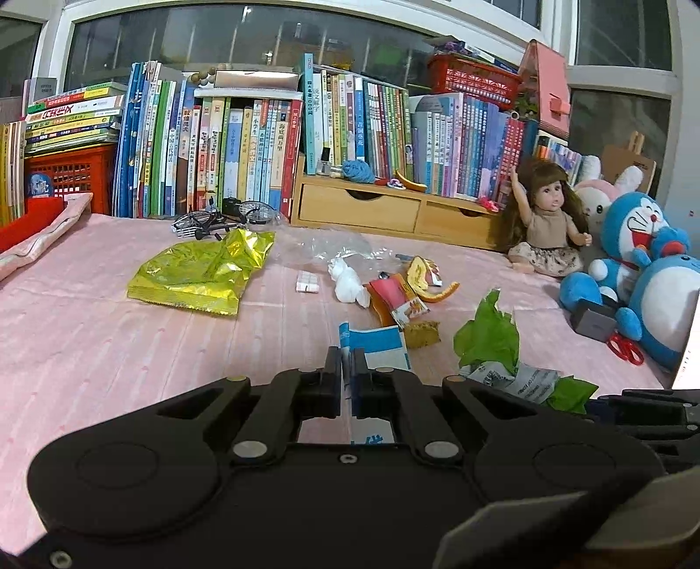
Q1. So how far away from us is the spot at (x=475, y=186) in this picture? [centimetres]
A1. About 68.3 cm

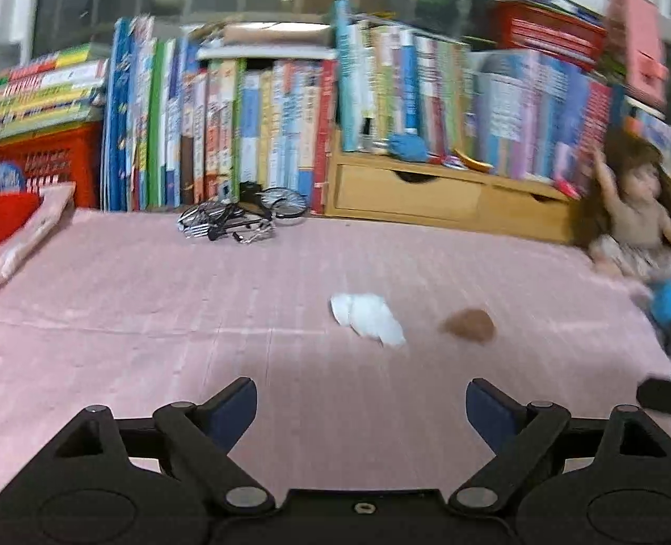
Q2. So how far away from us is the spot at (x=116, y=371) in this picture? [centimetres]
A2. About 25.7 cm

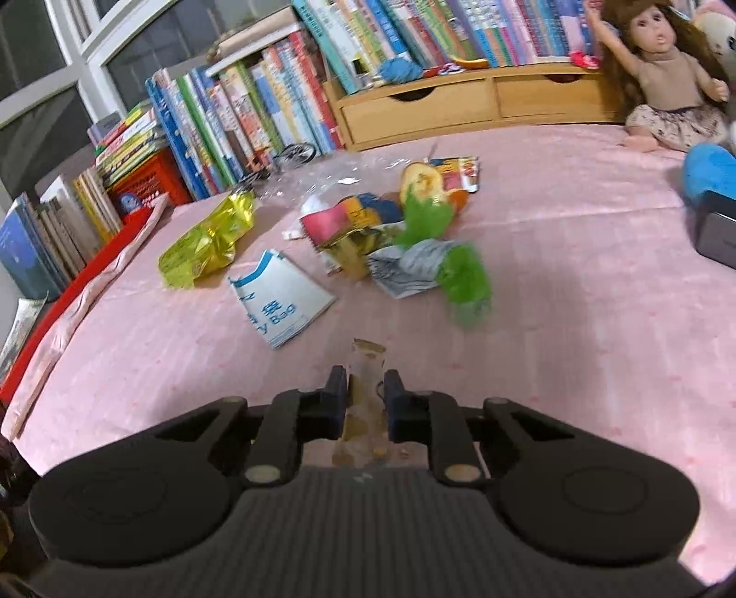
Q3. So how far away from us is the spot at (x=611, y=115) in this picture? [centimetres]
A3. About 37.9 cm

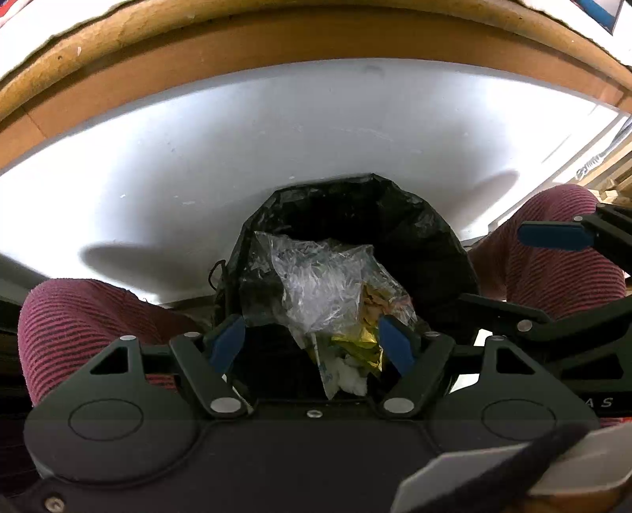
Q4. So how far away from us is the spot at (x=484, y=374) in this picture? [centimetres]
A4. About 6.5 cm

